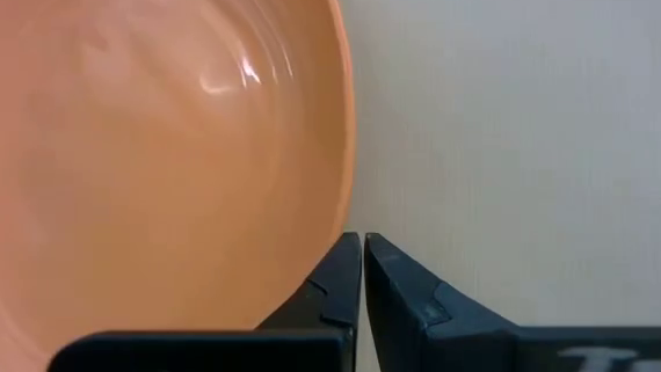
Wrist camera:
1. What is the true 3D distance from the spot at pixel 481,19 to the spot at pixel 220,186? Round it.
5 inches
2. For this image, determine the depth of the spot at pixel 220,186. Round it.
7 inches
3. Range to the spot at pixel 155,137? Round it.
7 inches
